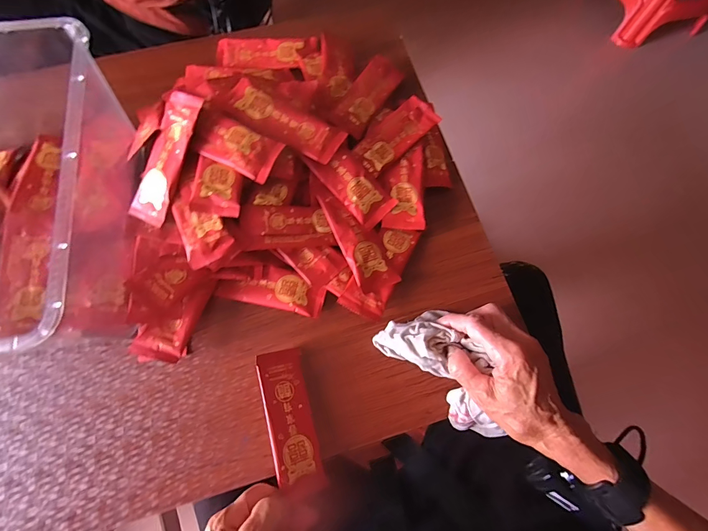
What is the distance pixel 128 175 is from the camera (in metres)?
0.408

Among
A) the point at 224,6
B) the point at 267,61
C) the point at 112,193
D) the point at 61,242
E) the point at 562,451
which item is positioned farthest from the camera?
the point at 224,6

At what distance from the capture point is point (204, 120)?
1.256ft

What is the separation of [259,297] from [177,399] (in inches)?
5.11

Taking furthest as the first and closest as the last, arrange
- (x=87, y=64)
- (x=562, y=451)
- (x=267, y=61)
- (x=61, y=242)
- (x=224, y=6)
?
(x=224, y=6) > (x=267, y=61) > (x=87, y=64) > (x=562, y=451) > (x=61, y=242)

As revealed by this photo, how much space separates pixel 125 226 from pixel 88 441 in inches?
8.54

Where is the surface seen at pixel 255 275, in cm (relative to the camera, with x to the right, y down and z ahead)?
(-11.0, 1.1, 39.5)

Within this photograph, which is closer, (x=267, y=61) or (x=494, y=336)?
(x=494, y=336)

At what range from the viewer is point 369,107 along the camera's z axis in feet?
1.457

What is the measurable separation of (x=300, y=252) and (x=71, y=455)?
296mm

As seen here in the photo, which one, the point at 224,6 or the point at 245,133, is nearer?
the point at 245,133

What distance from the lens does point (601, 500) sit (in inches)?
10.82

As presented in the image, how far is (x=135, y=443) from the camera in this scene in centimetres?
34.7

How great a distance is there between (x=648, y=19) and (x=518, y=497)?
161.7cm

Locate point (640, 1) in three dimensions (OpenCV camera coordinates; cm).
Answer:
(96.6, -89.1, 119.7)

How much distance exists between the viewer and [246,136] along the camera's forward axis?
368 mm

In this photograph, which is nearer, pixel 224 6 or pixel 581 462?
pixel 581 462

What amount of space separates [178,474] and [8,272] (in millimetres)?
260

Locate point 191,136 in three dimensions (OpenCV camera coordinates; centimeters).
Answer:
(-16.6, -13.2, 36.3)

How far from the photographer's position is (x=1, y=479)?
33.6 cm

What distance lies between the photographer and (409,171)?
42.0 centimetres

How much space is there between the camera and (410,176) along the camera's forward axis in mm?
417

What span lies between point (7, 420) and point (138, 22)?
0.682m
